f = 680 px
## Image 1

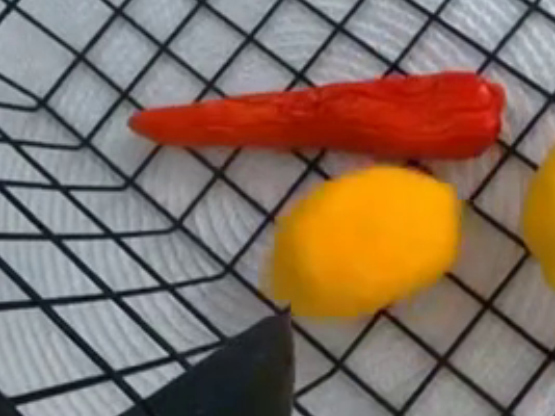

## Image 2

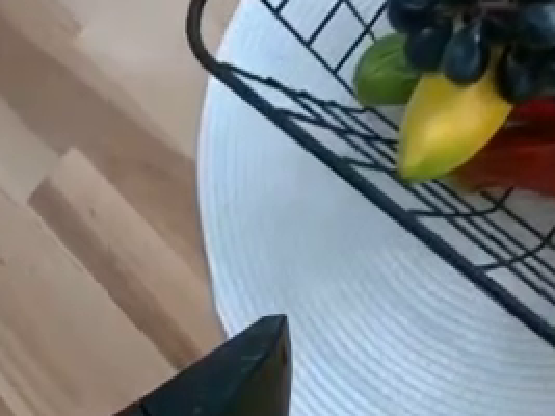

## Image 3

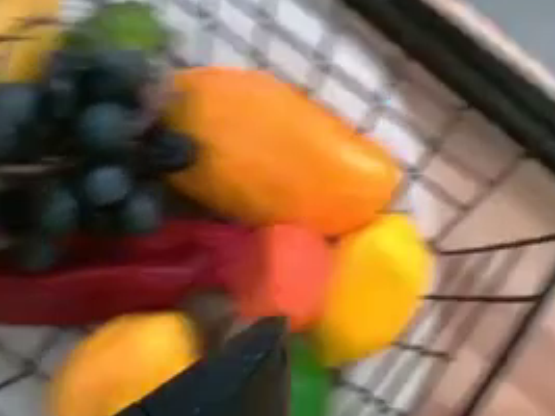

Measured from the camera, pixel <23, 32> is 26.7 centimeters away.
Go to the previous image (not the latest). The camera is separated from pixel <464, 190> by 30.7 centimeters.
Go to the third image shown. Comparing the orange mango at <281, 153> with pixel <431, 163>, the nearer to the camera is the orange mango at <281, 153>.
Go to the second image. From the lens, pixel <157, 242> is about 38.8 centimeters away.
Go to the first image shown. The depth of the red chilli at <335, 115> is 24.7 centimeters.
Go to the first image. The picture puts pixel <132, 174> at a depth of 29.3 centimeters.
